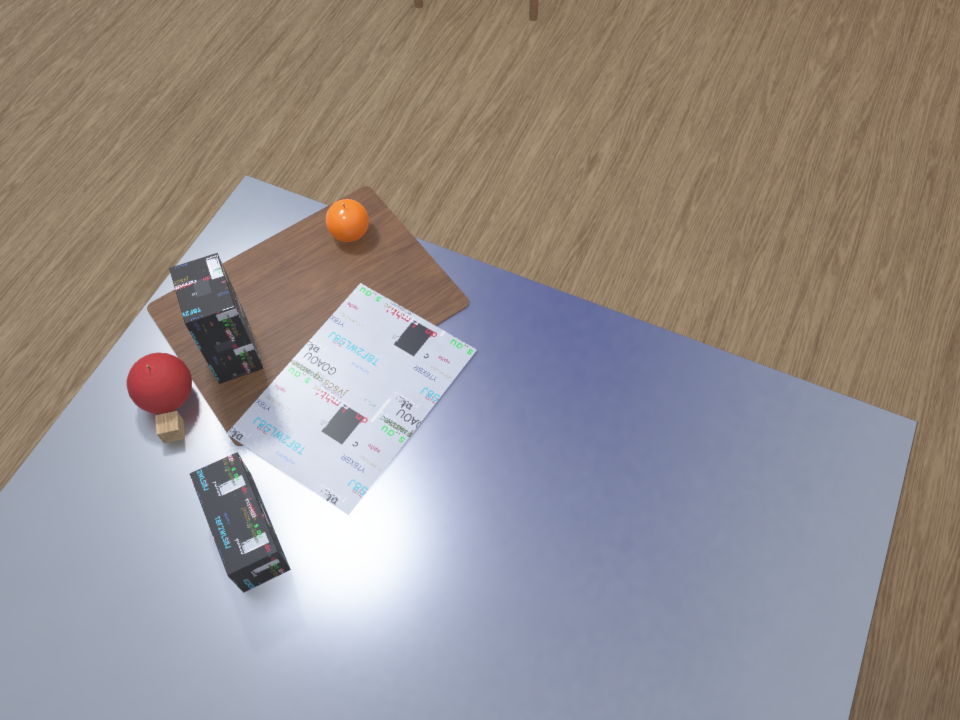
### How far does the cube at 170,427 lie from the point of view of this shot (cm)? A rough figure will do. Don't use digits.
One hundred fifteen centimetres

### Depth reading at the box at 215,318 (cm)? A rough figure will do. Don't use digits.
One hundred eight centimetres

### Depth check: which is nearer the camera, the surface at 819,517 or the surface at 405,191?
The surface at 819,517

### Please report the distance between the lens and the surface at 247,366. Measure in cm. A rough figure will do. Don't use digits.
One hundred twenty centimetres

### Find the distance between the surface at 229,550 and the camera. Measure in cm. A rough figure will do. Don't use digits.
One hundred one centimetres

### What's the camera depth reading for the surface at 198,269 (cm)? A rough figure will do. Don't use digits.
One hundred eleven centimetres

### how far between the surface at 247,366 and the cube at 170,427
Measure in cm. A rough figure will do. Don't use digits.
Thirteen centimetres

